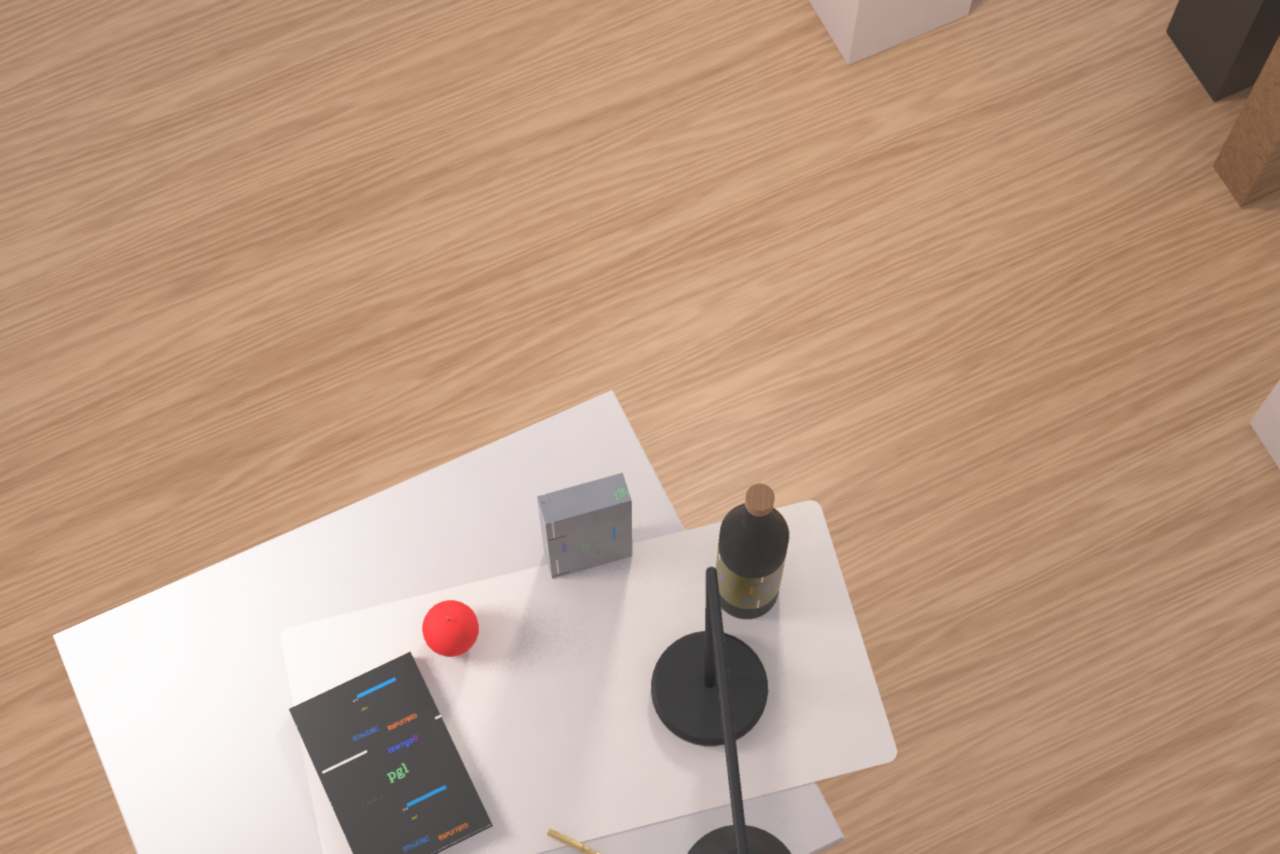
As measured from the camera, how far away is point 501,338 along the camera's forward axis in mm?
3377

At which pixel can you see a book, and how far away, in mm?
(390, 763), 2296 mm

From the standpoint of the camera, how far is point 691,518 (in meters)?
3.26

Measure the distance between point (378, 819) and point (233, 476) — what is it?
113.2cm

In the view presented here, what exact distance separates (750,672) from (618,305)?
1.18 meters

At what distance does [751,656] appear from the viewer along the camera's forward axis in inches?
92.14

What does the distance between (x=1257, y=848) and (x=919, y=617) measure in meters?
0.60

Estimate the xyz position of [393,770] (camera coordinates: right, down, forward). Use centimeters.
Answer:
(-27.6, 38.4, 229.3)

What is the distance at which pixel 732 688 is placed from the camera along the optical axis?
7.631 feet

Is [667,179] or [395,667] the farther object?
[667,179]

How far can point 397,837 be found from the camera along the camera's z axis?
2264mm

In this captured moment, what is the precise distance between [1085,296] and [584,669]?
141.5cm

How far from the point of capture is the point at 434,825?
7.445 ft

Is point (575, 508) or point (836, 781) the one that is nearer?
point (575, 508)

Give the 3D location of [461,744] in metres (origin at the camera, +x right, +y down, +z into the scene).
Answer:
(-0.202, 0.359, 2.319)

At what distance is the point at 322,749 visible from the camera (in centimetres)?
230.2

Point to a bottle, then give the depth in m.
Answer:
(751, 555), 2.191 m

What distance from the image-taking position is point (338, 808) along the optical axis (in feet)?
7.47
